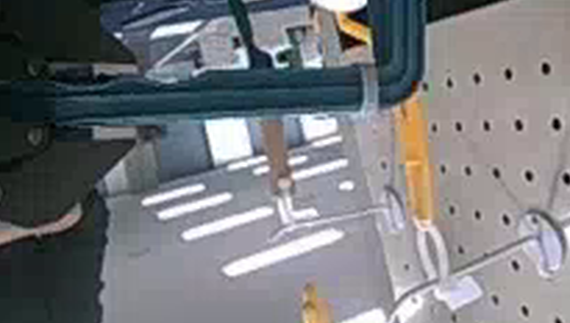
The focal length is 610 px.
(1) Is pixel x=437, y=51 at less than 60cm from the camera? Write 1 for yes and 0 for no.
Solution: 1
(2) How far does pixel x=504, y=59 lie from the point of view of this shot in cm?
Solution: 31.0
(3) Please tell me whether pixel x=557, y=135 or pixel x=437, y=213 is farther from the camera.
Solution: pixel x=437, y=213
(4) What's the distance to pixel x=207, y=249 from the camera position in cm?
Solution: 387.8
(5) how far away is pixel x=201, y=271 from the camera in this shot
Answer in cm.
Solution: 378.6
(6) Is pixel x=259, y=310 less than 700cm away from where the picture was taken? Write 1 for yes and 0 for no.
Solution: 1
